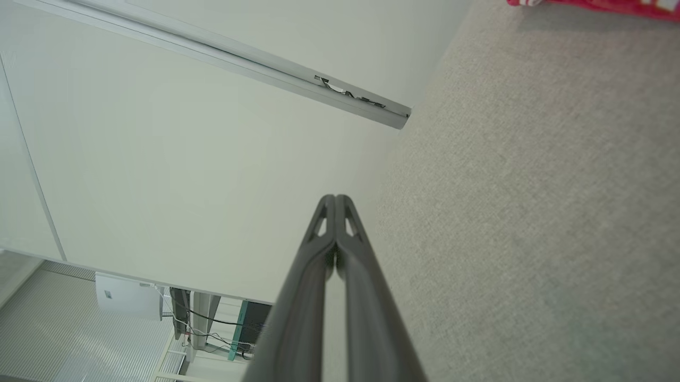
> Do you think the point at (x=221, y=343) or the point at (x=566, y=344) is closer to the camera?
the point at (x=566, y=344)
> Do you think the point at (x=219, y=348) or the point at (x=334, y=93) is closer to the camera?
the point at (x=334, y=93)
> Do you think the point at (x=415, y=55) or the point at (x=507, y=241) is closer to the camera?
the point at (x=507, y=241)
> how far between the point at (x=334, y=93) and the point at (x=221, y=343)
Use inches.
63.4 inches
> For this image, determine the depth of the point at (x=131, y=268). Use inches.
42.1 inches
